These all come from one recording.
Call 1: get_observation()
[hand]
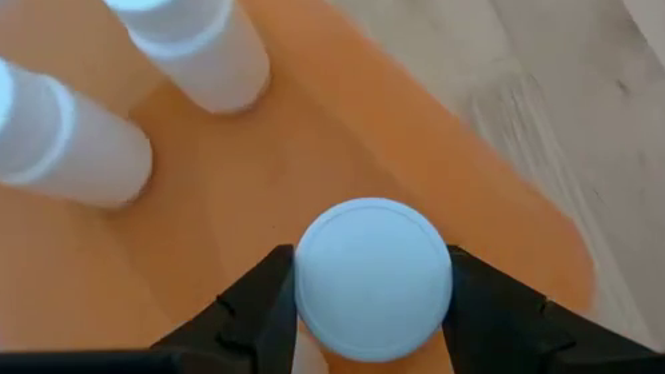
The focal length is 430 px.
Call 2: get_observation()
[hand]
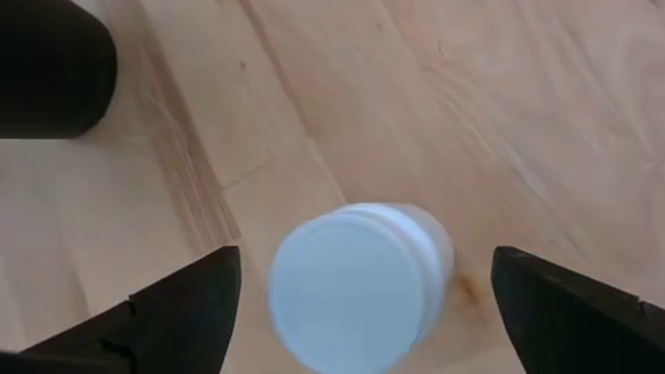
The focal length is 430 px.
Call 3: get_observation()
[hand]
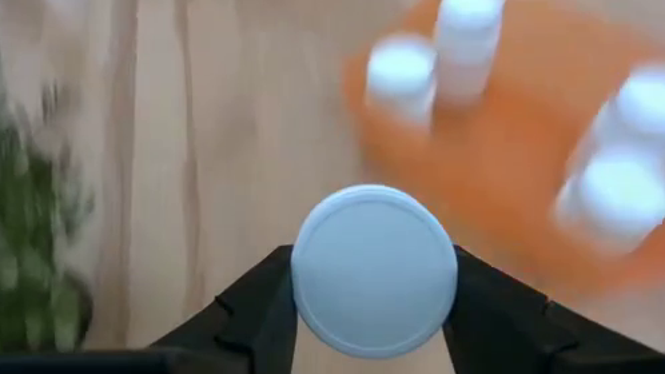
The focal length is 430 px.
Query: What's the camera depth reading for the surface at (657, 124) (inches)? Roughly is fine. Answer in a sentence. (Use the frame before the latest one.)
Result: Relative to the camera, the surface at (657, 124) sits at a depth of 5 inches.
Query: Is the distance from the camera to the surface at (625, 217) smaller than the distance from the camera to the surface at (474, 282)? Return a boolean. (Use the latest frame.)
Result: False
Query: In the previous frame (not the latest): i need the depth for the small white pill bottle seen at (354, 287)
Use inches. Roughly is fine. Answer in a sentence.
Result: The small white pill bottle seen at (354, 287) is at a depth of 4 inches.
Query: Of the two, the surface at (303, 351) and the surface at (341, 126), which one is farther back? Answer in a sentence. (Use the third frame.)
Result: Of the surface at (303, 351) and the surface at (341, 126), the one sitting further away is the surface at (341, 126).
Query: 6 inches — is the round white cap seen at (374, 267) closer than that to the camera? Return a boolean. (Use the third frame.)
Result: True
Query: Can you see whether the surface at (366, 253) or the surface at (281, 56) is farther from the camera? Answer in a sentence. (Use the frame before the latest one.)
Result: Given the surface at (366, 253) and the surface at (281, 56), the farther one from the lens is the surface at (281, 56).
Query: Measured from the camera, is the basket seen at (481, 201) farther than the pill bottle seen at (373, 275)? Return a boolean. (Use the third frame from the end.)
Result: True
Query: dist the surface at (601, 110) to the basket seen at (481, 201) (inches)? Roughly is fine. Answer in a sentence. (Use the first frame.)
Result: The segment joining the surface at (601, 110) and the basket seen at (481, 201) has a length of 2 inches.
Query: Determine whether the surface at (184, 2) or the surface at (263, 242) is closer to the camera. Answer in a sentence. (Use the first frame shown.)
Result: For the surface at (184, 2) versus the surface at (263, 242), closer to the camera is the surface at (184, 2).
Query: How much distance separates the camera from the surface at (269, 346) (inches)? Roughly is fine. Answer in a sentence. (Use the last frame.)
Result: From the lens, the surface at (269, 346) is about 3 inches away.
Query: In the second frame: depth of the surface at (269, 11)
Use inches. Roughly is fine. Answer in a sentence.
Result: Measured from the camera, the surface at (269, 11) is 7 inches away.
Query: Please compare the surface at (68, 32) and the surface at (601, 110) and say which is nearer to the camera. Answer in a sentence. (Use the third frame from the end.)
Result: Out of the surface at (68, 32) and the surface at (601, 110), closest to the camera is the surface at (601, 110).
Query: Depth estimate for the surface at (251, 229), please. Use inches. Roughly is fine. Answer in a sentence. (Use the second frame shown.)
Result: The scene depth at the surface at (251, 229) is 7 inches.
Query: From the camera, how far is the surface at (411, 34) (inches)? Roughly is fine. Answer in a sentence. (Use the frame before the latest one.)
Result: The camera is separated from the surface at (411, 34) by 6 inches.
